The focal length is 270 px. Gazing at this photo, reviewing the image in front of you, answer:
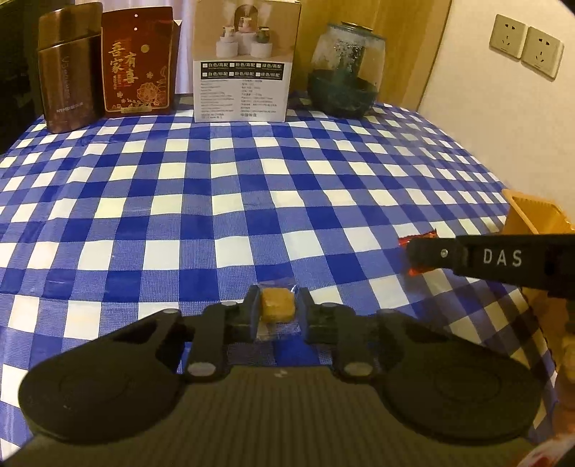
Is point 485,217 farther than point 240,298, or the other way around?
point 485,217

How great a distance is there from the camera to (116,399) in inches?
1.67

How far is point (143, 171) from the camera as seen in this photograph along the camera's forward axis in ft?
0.80

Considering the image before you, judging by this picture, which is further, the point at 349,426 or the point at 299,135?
the point at 299,135

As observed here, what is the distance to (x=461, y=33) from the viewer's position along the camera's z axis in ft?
1.22

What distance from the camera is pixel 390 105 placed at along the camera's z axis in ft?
1.78

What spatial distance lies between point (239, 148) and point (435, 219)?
236 millimetres

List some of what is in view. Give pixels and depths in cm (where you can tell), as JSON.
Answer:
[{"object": "brown tin", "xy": [68, 72]}, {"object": "white carton", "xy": [244, 68], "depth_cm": 30.1}, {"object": "yellow candy", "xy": [276, 305], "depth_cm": 13.7}, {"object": "glass jar", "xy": [345, 72]}, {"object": "checked tablecloth", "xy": [252, 172], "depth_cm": 26.8}, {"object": "red box", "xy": [137, 61], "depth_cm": 27.7}]

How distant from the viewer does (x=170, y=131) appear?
12.25 inches

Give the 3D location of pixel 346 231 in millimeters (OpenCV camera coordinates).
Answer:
(57, 4, 226)

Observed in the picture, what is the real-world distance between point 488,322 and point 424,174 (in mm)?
221

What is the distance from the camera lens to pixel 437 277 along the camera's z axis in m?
0.20

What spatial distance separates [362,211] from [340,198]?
26mm

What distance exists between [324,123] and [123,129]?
0.29m

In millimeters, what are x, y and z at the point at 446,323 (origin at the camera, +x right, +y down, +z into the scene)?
(129, 74, 168)

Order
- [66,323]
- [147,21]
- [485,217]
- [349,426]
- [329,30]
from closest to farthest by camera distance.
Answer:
[349,426], [66,323], [147,21], [485,217], [329,30]

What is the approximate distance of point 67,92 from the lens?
0.25 metres

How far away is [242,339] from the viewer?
0.09m
